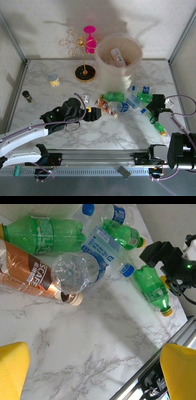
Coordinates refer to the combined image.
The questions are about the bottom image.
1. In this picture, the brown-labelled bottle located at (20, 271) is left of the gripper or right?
left
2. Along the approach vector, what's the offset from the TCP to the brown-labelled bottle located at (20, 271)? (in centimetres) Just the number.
14.5
